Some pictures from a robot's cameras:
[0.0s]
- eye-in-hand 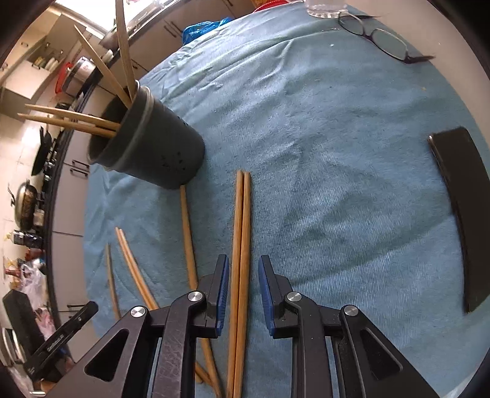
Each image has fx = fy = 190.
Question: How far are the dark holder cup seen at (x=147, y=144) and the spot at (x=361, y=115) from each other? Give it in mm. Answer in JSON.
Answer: {"estimate_mm": 182}

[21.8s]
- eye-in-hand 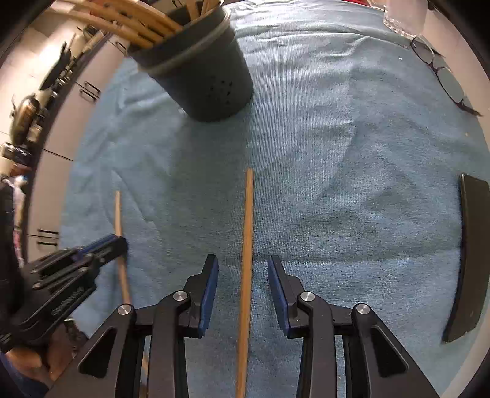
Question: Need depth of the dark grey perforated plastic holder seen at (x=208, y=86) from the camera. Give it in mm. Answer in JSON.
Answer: {"estimate_mm": 116}

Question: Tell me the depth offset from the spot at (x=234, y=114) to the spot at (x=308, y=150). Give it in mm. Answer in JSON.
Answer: {"estimate_mm": -24}

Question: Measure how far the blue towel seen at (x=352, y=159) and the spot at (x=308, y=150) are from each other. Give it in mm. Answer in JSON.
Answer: {"estimate_mm": 35}

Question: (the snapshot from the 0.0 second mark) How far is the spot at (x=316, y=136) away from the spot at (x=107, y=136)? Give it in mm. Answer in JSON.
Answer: {"estimate_mm": 193}

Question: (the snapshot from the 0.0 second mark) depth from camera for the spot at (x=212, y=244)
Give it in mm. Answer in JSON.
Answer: {"estimate_mm": 165}

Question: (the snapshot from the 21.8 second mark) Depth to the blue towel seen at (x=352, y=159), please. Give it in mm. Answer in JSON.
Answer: {"estimate_mm": 121}

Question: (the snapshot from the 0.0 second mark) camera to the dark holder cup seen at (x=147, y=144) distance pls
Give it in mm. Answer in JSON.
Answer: {"estimate_mm": 127}

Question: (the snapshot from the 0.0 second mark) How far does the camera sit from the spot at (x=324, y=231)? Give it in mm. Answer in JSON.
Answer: {"estimate_mm": 127}

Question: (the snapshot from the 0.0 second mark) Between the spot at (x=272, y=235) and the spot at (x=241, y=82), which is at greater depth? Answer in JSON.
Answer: {"estimate": "spot at (x=241, y=82)"}

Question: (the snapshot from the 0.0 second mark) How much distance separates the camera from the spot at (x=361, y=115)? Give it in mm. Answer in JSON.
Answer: {"estimate_mm": 126}

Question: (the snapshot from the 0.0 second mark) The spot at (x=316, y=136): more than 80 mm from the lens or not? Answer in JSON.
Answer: {"estimate": true}

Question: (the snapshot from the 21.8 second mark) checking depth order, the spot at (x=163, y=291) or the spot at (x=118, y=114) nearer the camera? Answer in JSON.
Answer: {"estimate": "spot at (x=163, y=291)"}

